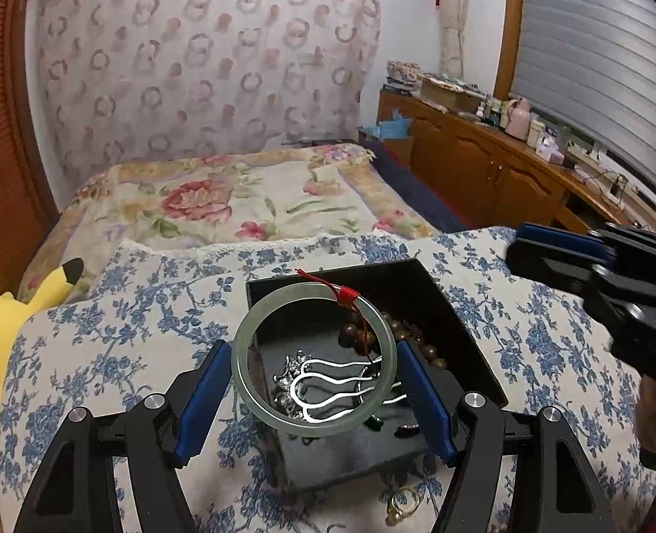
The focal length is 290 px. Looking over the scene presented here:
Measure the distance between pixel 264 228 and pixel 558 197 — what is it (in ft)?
3.95

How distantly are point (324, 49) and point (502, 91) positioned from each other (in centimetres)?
120.0

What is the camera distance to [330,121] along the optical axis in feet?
6.19

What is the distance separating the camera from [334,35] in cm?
145.6

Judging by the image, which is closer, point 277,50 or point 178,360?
point 178,360

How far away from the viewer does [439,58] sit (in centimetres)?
161.4

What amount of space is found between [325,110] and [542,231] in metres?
2.02

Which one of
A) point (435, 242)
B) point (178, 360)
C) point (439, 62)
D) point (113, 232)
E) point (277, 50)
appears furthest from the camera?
point (439, 62)

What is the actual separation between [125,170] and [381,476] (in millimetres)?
1298

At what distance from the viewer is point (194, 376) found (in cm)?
8.6

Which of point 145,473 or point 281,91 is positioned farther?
point 281,91

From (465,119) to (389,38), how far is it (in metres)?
0.94

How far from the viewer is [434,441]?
2.78 inches

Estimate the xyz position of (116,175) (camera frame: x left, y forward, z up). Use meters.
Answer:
(0.852, 0.899, 0.376)

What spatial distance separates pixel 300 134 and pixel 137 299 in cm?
193.9

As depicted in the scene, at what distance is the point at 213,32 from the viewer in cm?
120.3

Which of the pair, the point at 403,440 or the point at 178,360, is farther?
the point at 178,360

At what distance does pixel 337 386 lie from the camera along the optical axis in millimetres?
178

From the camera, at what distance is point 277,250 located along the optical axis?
0.70m

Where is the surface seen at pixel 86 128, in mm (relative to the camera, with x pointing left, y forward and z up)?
(1528, 1197, 894)

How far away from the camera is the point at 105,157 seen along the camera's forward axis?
54.65 inches

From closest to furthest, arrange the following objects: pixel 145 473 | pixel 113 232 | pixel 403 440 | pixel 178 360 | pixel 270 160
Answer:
pixel 145 473 → pixel 403 440 → pixel 178 360 → pixel 113 232 → pixel 270 160

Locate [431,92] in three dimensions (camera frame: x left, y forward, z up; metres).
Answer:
(-0.648, 1.465, 1.073)
